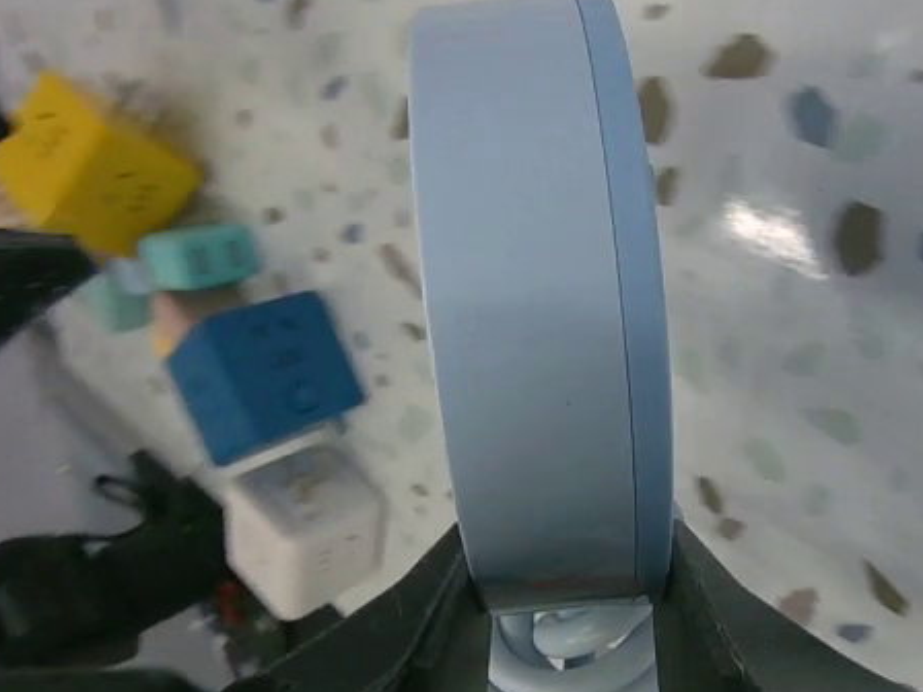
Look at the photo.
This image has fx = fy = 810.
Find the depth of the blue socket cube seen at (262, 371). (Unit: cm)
35.0 cm.
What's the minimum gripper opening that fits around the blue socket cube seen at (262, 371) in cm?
7.4 cm.
